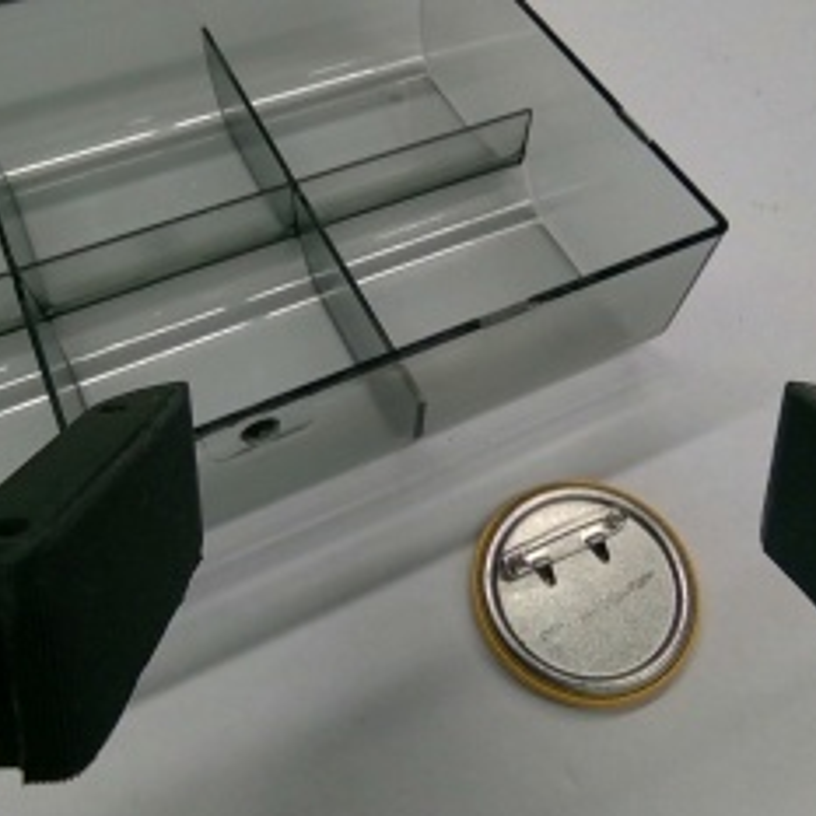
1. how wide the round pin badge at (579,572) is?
4.2cm
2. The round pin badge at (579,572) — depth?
14.7cm
